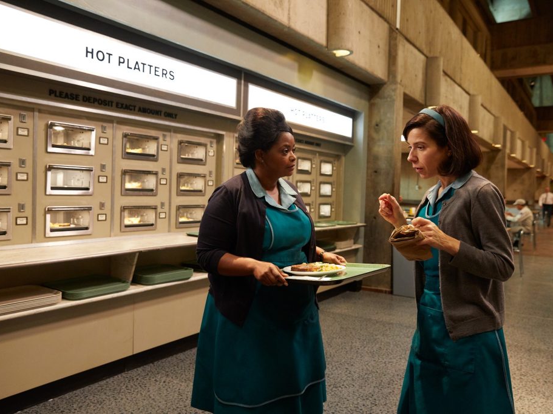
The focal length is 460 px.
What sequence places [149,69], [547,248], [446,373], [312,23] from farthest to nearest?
1. [547,248]
2. [312,23]
3. [149,69]
4. [446,373]

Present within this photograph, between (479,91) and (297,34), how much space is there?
8782mm

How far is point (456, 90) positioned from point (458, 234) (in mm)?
9569

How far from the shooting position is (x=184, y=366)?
401cm

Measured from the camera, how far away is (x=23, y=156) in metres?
3.41

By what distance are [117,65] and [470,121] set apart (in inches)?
384

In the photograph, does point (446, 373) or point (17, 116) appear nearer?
point (446, 373)

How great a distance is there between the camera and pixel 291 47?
18.9 ft

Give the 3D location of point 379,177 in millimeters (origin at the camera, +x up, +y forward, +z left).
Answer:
(477, 7367, -1643)

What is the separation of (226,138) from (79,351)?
2698mm

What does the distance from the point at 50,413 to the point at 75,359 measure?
1.36ft

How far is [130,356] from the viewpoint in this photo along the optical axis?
3.92 metres

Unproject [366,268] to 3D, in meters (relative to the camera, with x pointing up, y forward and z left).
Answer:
(-0.29, 2.15, -0.42)

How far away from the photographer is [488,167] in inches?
616

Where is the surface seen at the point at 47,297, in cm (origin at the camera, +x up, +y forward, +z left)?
(-63, 312, 157)

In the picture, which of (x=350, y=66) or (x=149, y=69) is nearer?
(x=149, y=69)

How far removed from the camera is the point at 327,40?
581cm

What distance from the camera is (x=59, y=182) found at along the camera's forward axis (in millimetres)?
3689

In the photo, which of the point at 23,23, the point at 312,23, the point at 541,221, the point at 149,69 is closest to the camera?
the point at 23,23

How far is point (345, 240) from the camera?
718cm

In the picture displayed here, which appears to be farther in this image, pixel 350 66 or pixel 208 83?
pixel 350 66

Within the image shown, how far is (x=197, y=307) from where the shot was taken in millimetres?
4448

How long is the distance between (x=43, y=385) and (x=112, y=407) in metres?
0.54
